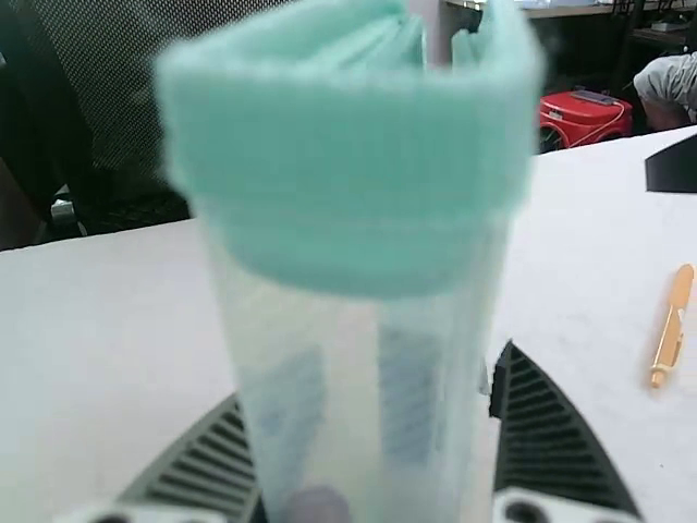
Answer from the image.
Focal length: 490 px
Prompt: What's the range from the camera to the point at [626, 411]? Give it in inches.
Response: 9.9

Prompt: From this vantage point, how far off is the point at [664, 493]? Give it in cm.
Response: 21.4

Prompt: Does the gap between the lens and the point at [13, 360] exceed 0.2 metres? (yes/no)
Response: Yes

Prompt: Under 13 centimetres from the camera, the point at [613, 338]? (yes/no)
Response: No

